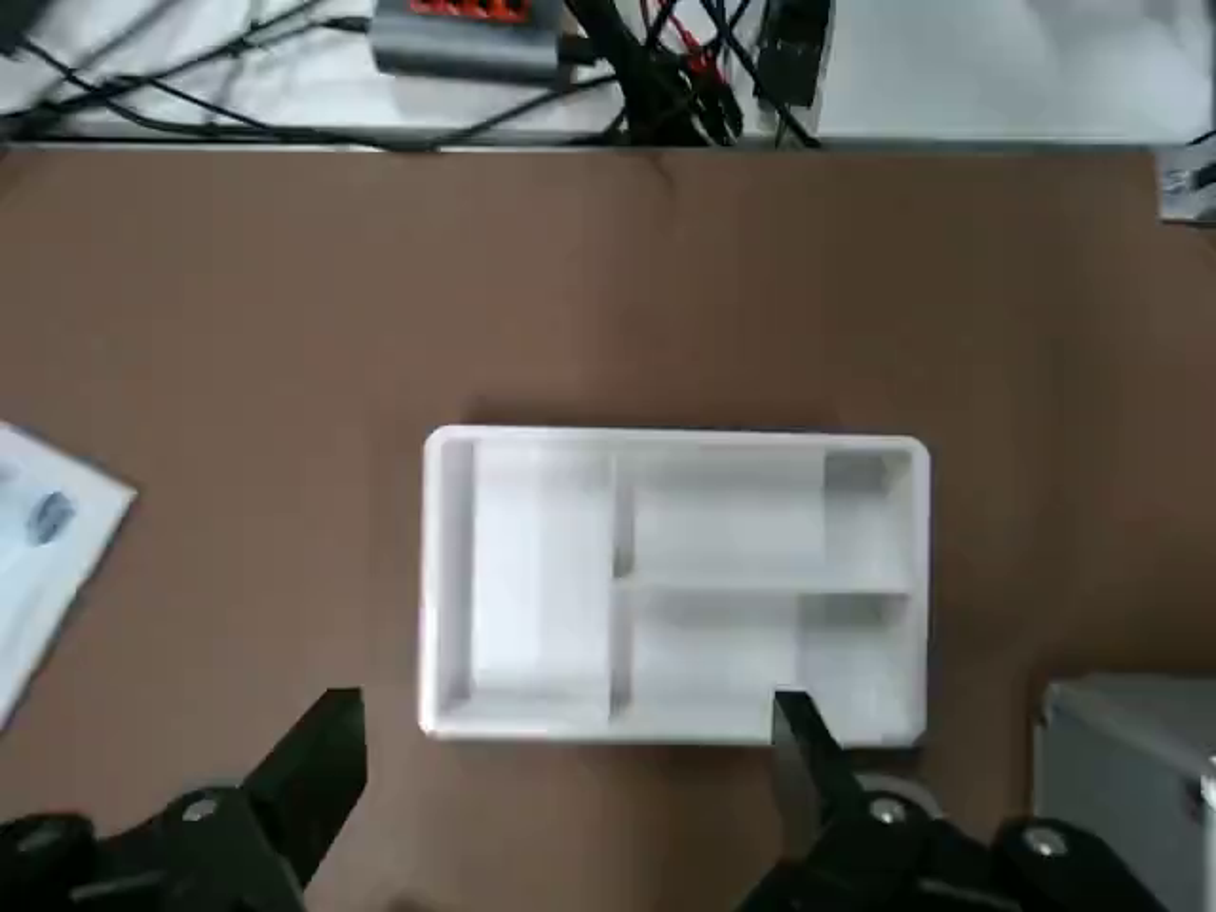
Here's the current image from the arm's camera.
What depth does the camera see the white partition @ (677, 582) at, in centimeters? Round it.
38
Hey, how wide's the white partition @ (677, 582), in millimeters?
146
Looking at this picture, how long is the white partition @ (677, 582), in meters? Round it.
0.24
